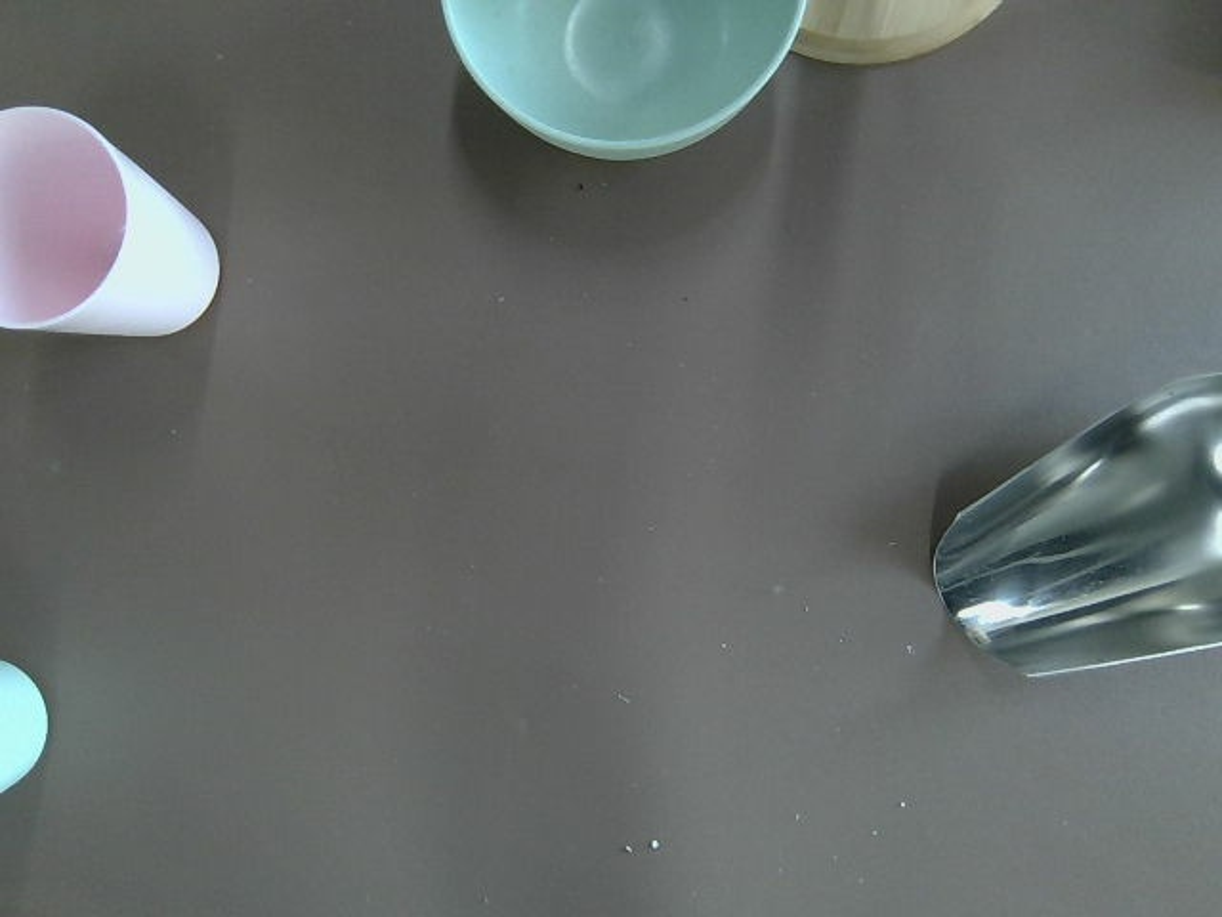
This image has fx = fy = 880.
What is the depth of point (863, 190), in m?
0.37
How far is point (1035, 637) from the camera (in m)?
0.35
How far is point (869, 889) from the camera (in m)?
0.36
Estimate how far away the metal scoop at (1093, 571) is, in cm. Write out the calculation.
Actual span ≈ 9.0 cm
Endpoints: (1071, 439), (1109, 665)
Apparent span = sqrt((1109 - 1071)^2 + (665 - 439)^2) = 229 px
Depth = focal length * actual span / apparent span = 880 * 9.0 / 229 = 34.6 cm
